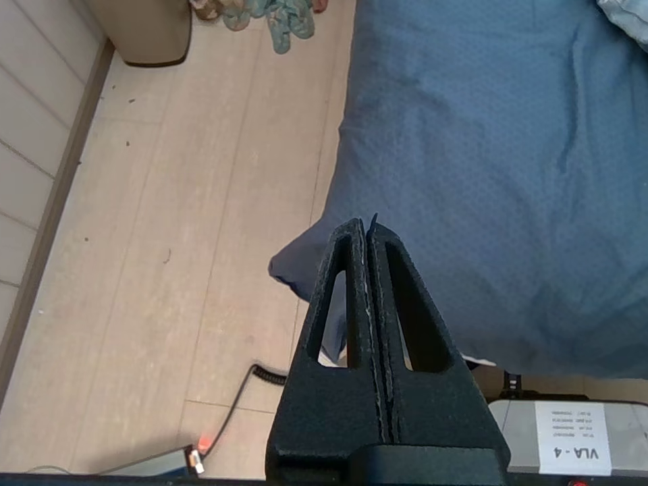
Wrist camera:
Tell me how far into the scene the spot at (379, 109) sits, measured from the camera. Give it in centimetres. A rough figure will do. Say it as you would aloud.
forty-one centimetres
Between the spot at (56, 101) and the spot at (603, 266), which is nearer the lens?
the spot at (603, 266)
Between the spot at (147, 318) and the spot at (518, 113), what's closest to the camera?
the spot at (518, 113)
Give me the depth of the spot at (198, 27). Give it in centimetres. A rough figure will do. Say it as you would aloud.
one hundred twenty-four centimetres
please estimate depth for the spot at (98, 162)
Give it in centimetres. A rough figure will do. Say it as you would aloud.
one hundred seventeen centimetres
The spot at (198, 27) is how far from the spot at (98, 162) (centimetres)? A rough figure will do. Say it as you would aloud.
forty-seven centimetres
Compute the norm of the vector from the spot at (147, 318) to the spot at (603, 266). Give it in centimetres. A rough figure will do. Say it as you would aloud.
ninety-eight centimetres
